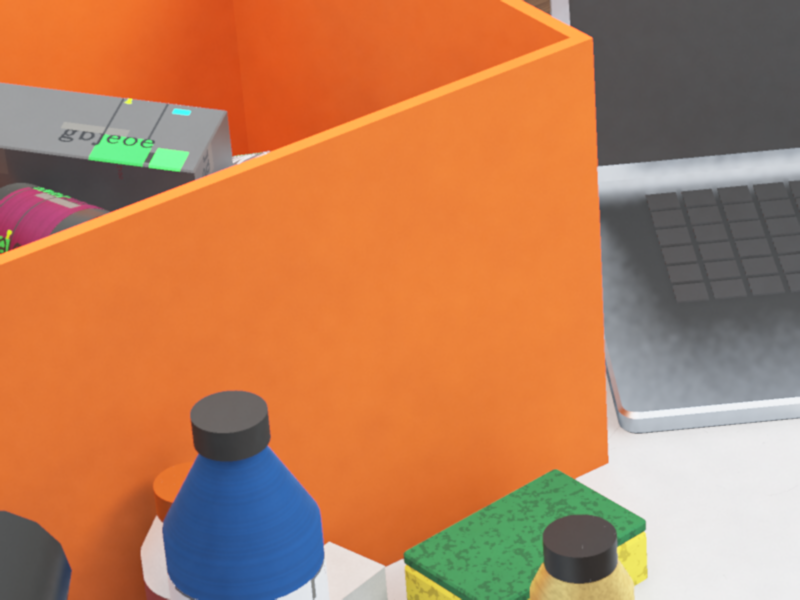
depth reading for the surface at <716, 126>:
5.4 feet
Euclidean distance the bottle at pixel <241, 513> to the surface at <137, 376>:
0.3 feet
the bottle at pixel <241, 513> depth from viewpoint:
3.9 feet
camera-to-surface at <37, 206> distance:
4.3 feet
